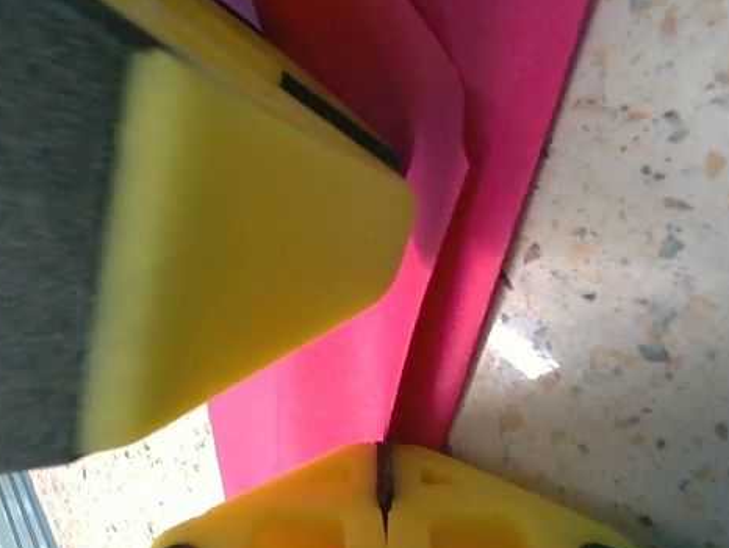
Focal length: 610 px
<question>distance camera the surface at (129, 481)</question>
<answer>~193 millimetres</answer>
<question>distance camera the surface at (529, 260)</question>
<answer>~76 millimetres</answer>
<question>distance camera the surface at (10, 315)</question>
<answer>~47 millimetres</answer>
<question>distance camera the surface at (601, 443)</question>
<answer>~72 millimetres</answer>
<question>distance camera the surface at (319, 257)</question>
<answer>~63 millimetres</answer>
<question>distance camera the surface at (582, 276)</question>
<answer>~71 millimetres</answer>
